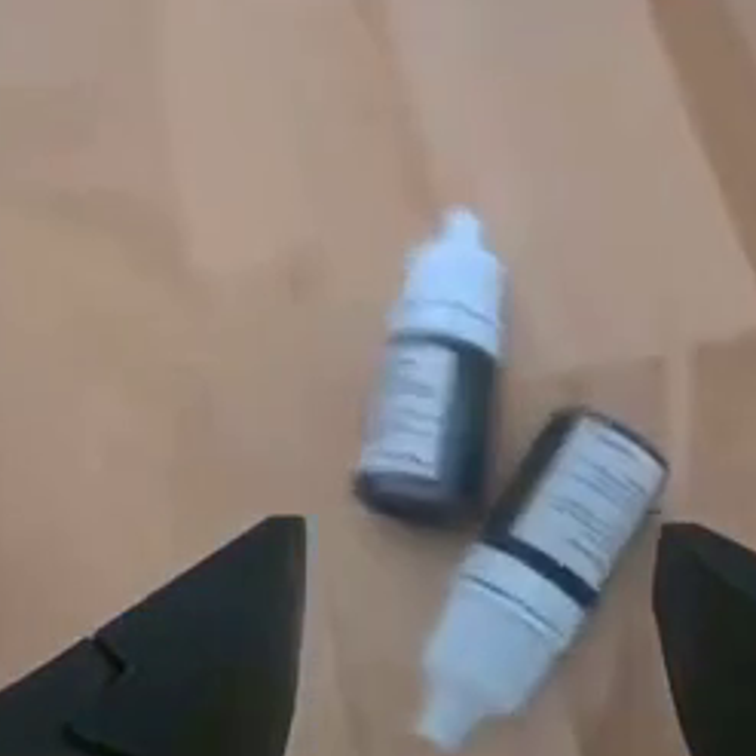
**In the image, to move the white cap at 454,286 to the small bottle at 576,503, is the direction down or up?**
down

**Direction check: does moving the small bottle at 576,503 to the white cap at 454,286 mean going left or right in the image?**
left

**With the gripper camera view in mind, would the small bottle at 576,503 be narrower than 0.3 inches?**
no

